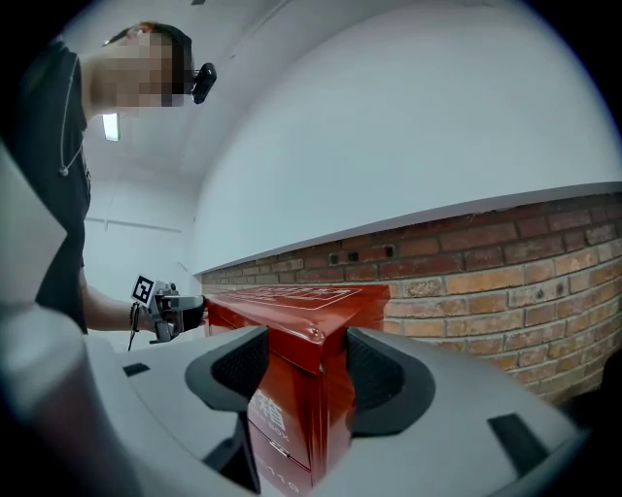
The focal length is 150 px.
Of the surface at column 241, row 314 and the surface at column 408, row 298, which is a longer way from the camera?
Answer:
The surface at column 408, row 298.
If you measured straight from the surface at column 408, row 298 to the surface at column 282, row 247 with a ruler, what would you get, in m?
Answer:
About 0.453 m.
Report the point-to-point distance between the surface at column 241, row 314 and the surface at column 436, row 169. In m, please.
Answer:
About 0.441 m.
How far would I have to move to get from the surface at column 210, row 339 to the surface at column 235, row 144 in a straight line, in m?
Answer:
About 1.678 m.
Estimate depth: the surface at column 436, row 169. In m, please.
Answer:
About 0.244 m.
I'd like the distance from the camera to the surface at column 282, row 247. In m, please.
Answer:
About 0.546 m.
